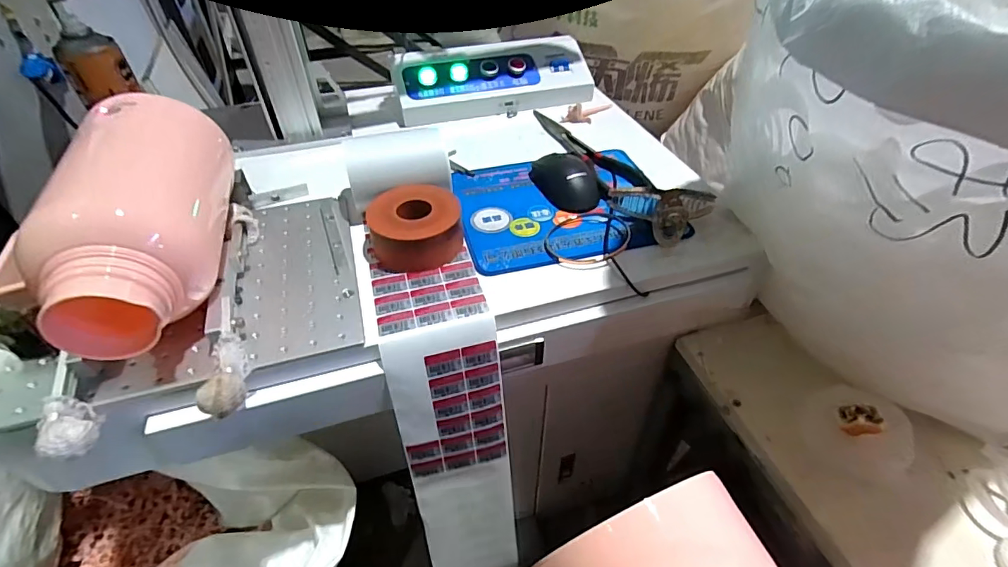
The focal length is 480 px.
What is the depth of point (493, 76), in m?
0.767
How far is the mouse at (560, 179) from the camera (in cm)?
59.8
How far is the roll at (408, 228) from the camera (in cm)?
51.6
